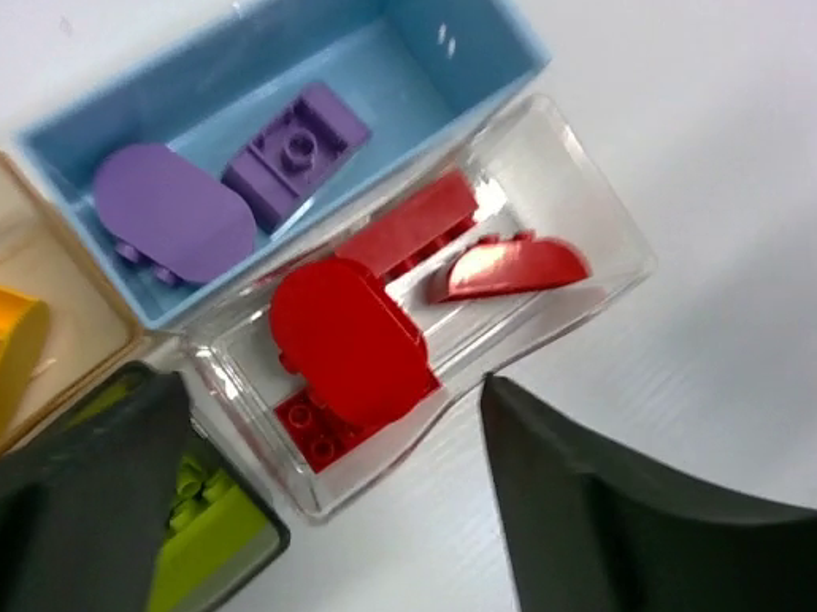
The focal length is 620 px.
Relative to my fingertips, how far to the side is the blue bin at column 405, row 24?
It's 2.9 cm to the right.

What is the projected distance from the fingertips to the blue bin along the approach direction?
About 19.3 cm.

